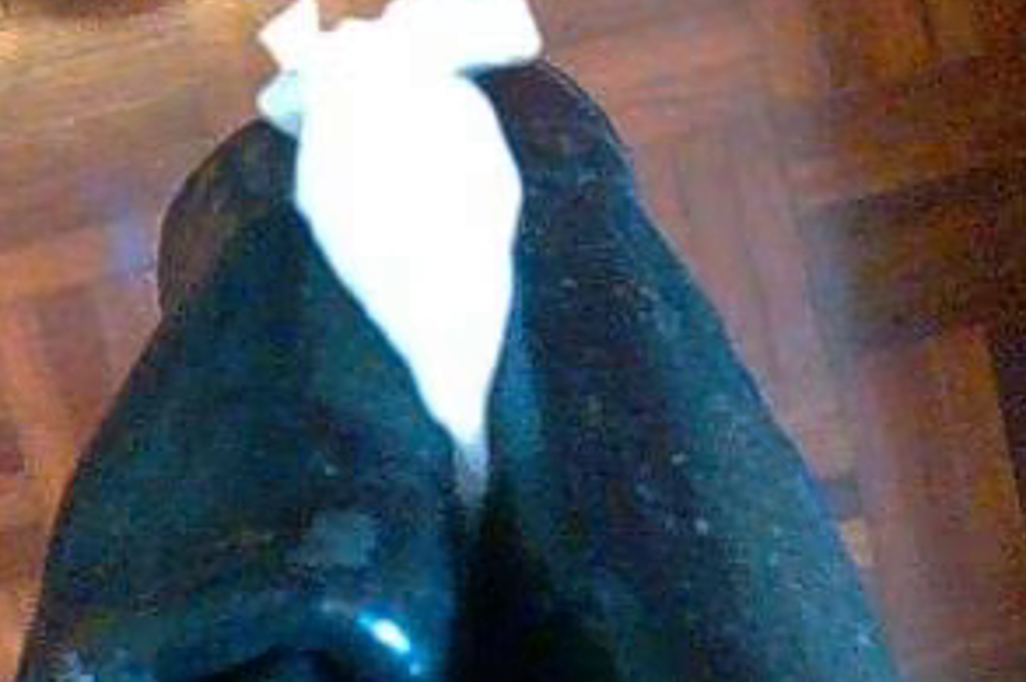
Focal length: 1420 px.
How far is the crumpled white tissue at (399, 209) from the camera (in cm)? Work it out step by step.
Physical size ≈ 1.0 cm
Edges: (295, 198), (518, 222)
Size in the image = √((518 - 295)² + (222 - 198)²) = 224 px
Depth = focal length · physical size / size in the image = 1420 · 1.0 / 224 = 6.3 cm
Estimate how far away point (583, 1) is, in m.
0.640
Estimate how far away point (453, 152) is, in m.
0.067
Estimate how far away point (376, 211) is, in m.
0.064
